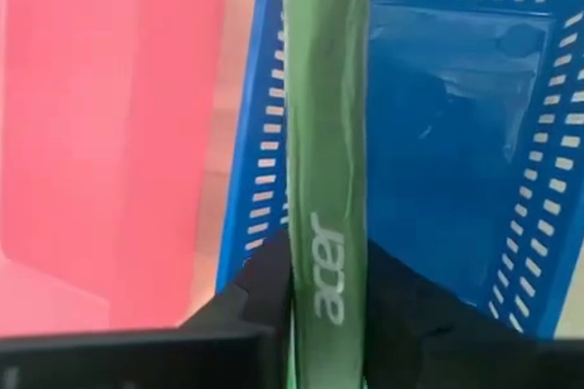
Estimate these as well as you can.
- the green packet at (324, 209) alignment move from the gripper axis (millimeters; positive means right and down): [-6, -27]
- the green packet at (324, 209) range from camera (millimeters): 71
